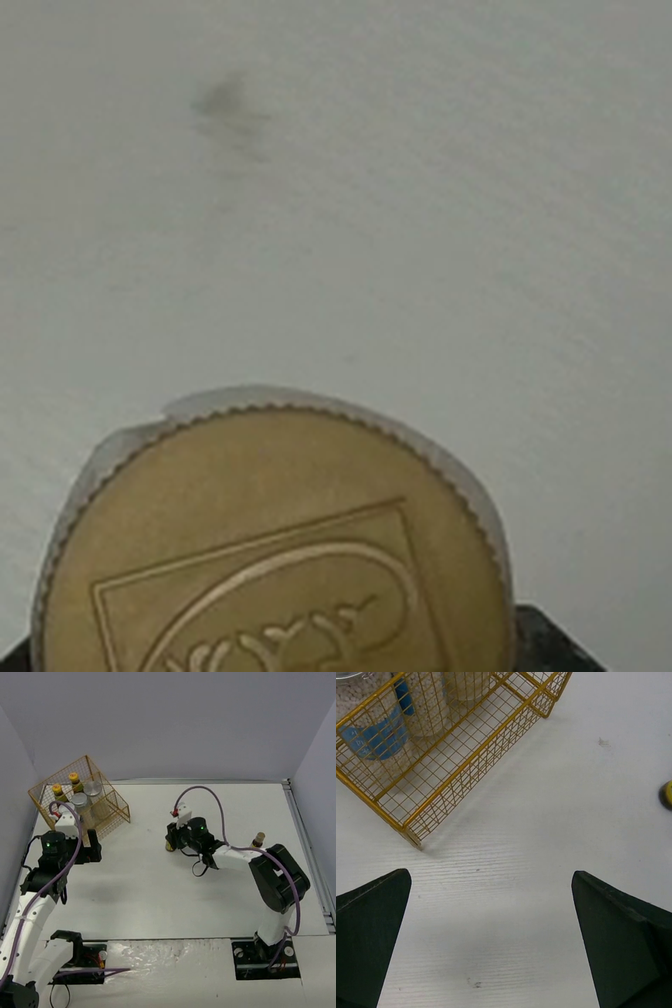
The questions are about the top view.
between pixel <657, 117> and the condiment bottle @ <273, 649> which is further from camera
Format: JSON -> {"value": "pixel <657, 117>"}
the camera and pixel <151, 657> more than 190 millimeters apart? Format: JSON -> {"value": false}
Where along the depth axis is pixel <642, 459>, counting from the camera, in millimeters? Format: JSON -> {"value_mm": 234}
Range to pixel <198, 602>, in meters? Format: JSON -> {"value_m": 0.097}
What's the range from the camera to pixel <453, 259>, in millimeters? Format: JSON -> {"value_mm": 250}
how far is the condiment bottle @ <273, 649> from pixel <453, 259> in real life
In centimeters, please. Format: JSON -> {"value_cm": 16.0}
